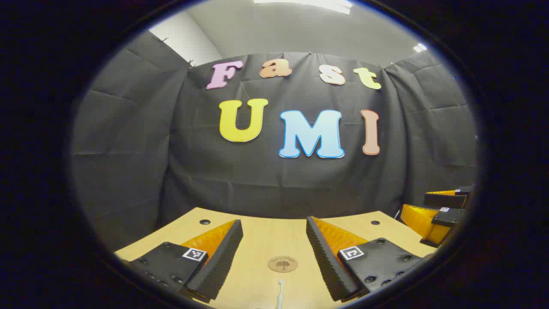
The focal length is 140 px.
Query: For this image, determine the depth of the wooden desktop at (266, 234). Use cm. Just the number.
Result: 53.2
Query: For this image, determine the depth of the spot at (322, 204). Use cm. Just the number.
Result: 82.0
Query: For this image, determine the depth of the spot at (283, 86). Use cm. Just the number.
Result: 87.9
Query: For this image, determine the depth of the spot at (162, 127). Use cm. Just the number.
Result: 81.0
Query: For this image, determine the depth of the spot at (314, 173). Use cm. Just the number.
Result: 83.1
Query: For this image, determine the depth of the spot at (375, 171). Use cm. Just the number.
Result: 78.4
